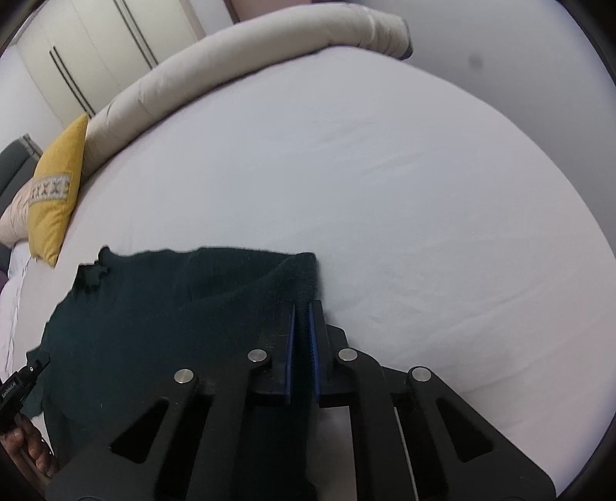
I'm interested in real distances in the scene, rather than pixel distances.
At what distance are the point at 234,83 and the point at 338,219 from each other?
1.520 feet

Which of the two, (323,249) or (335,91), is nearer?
(323,249)

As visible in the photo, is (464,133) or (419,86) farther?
(419,86)

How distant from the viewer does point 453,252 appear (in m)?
0.12

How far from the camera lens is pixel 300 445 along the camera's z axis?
0.09 m

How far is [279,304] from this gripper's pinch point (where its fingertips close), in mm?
15

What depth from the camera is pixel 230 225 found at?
0.19 meters

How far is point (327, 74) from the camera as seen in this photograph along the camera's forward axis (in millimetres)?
301

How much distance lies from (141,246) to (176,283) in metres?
0.10

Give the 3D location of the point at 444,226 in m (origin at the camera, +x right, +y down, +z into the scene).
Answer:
(0.090, -0.015, 0.132)

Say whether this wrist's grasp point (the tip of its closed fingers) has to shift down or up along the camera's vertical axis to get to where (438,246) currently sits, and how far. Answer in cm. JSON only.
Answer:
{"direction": "up", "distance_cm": 3.8}

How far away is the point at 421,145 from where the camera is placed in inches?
6.74

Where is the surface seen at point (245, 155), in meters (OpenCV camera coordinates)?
(-0.061, -0.101, 0.235)

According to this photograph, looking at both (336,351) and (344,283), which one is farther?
(344,283)

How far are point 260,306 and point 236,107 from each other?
1.083ft

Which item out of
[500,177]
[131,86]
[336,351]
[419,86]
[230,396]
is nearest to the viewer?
[230,396]

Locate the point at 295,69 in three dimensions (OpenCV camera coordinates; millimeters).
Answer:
(-14, -336, 353)

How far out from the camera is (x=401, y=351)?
0.11 m

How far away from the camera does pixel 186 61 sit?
36.6 centimetres

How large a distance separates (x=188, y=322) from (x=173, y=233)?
10.7 cm

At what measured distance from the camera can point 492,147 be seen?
0.491 ft

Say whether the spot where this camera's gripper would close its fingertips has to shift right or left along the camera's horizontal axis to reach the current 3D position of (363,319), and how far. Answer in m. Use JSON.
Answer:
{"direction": "right", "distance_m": 0.032}

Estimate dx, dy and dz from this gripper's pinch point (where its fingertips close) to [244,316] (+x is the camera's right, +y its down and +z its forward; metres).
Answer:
(-0.035, 0.003, 0.004)

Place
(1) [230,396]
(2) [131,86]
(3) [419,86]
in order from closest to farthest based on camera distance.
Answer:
1. (1) [230,396]
2. (3) [419,86]
3. (2) [131,86]

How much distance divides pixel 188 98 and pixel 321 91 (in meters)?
0.38

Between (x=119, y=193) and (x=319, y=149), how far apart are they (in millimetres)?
354

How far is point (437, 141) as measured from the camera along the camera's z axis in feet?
0.55
